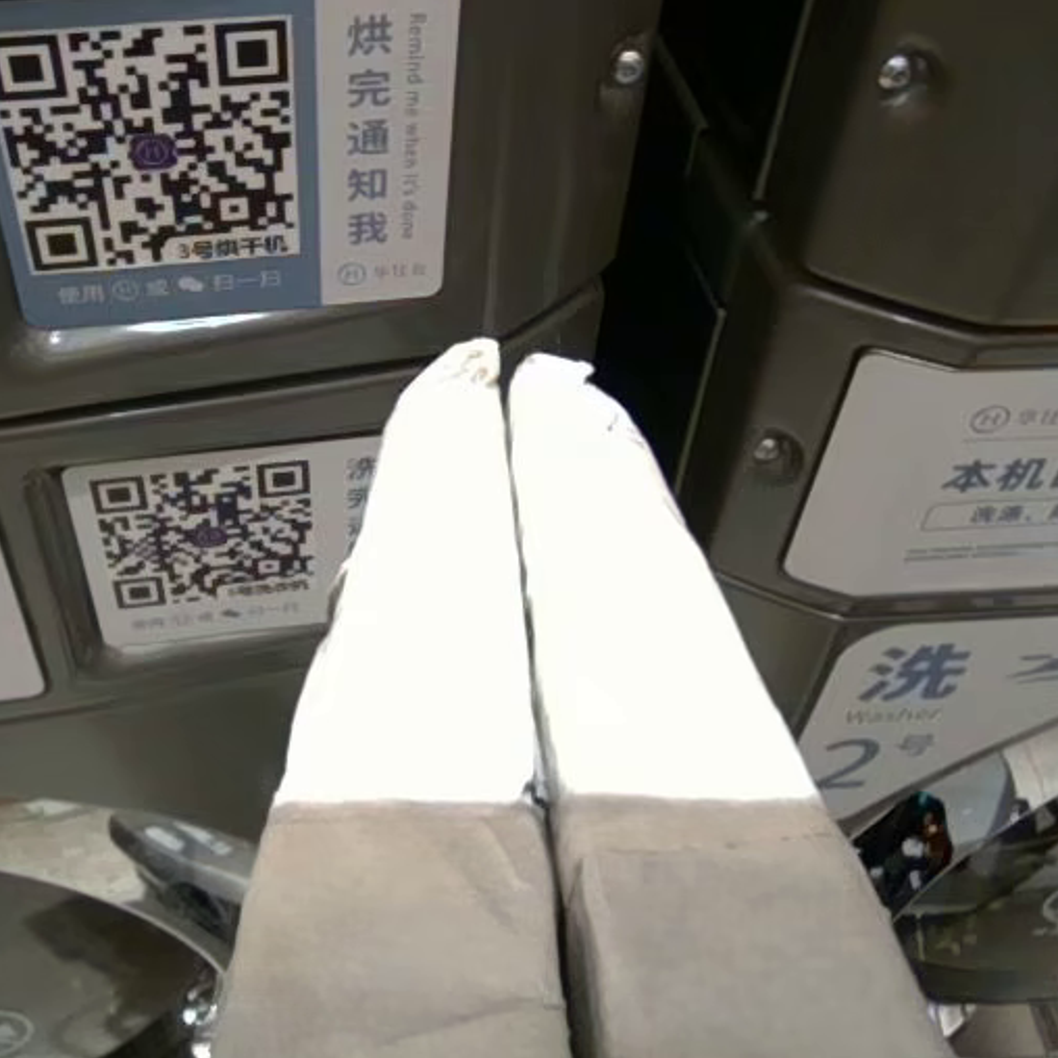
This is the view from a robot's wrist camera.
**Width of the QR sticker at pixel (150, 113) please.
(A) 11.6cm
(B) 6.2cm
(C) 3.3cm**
(B) 6.2cm

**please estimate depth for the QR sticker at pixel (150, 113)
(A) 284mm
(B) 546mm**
(A) 284mm

